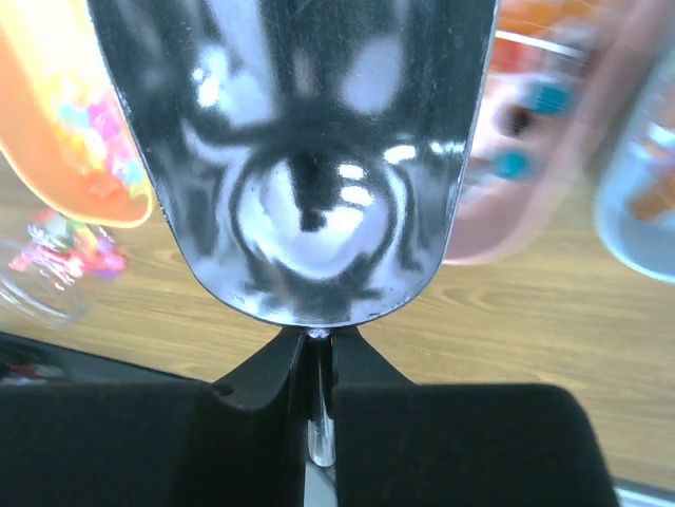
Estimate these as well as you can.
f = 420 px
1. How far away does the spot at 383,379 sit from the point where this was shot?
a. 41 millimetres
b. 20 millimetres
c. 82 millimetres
c
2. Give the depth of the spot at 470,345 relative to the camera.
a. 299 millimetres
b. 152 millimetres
a
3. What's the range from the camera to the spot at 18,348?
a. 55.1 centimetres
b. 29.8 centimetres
a
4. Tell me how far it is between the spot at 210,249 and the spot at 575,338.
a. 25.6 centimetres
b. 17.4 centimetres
a
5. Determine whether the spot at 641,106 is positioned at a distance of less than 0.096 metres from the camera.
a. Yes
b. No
b
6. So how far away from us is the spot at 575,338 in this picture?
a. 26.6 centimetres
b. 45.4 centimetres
a
